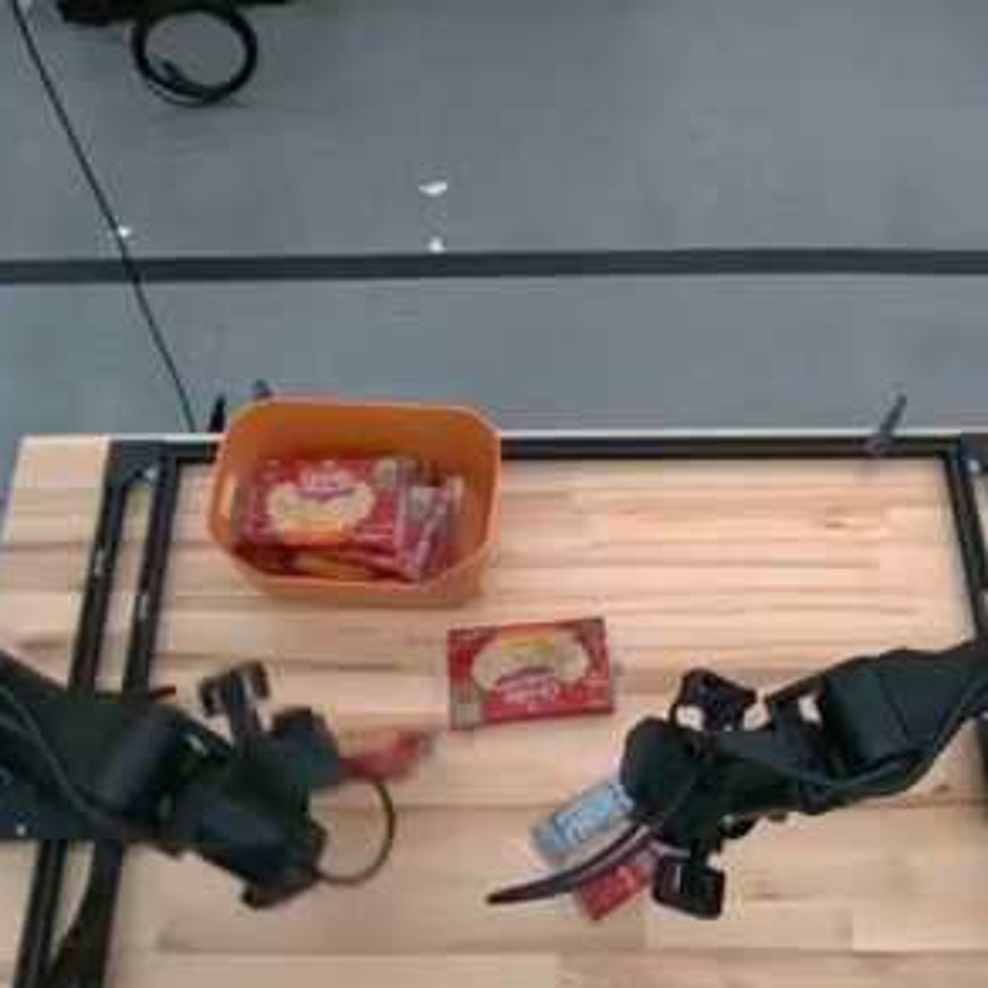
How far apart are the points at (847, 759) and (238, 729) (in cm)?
45.7
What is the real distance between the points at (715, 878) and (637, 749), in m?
0.113
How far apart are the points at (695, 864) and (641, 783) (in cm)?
7.7
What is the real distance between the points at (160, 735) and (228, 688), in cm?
16.5
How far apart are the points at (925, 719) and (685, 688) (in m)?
0.214
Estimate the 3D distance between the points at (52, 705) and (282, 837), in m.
0.163
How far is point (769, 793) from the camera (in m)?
0.670
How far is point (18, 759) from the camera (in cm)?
87.2
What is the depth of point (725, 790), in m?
0.647
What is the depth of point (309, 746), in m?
0.788
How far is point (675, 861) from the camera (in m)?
0.758
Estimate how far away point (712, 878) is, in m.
0.766
